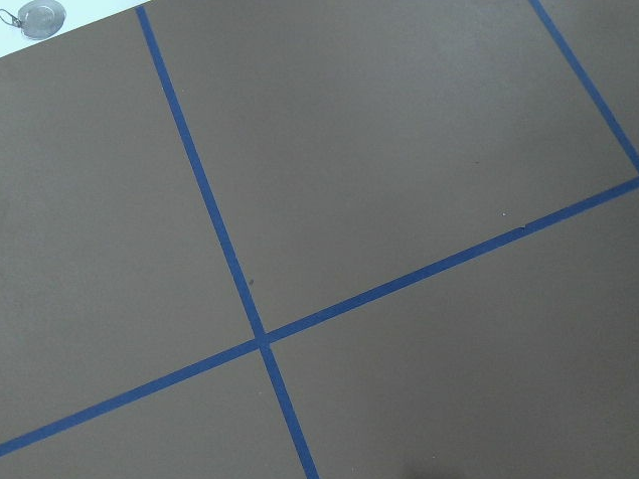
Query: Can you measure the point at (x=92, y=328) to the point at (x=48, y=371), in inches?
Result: Best guess: 2.1 inches.
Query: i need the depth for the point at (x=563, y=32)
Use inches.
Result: I'd estimate 19.5 inches.
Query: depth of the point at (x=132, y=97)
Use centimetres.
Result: Estimated at 49.8 centimetres.
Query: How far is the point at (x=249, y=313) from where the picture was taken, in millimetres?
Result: 436 millimetres or so.
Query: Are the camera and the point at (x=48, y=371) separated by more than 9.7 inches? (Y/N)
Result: Y.
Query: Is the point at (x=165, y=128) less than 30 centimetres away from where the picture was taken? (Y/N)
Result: N.
